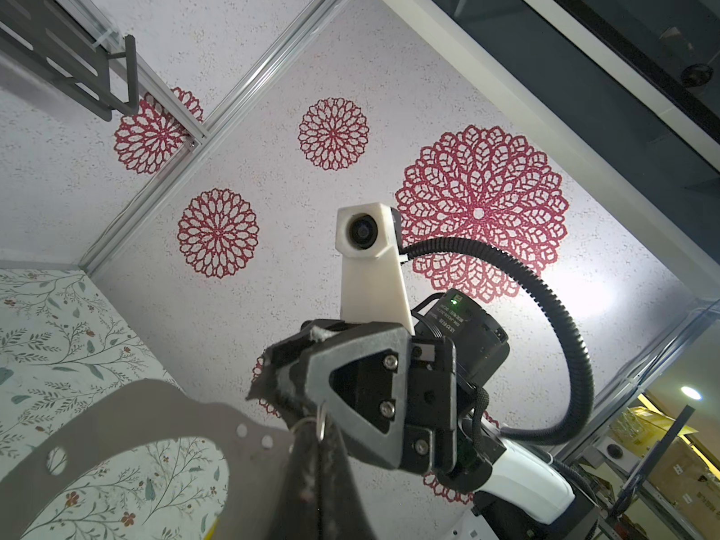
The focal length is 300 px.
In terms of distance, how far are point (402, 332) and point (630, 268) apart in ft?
2.652

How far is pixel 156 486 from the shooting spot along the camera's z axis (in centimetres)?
42.8

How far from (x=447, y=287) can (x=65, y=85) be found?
732 mm

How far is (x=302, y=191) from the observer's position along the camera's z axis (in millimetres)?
723

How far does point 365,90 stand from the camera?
73.5 cm

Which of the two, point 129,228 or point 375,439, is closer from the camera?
point 375,439

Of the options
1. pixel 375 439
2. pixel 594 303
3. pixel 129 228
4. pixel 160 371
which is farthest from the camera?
pixel 594 303

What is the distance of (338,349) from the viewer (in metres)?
0.129

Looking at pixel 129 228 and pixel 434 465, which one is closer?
pixel 434 465

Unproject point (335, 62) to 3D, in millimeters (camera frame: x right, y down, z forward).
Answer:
(-64, -475, 734)

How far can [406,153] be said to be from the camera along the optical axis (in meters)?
0.736

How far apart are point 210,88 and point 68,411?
63.7 centimetres

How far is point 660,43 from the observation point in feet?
4.818

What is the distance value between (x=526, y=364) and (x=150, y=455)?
0.769 m

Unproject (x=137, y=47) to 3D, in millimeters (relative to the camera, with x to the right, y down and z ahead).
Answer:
(-368, -345, 450)

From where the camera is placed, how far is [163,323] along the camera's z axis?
2.276ft

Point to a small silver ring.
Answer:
[320,421]

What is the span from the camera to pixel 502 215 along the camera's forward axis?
29.23 inches
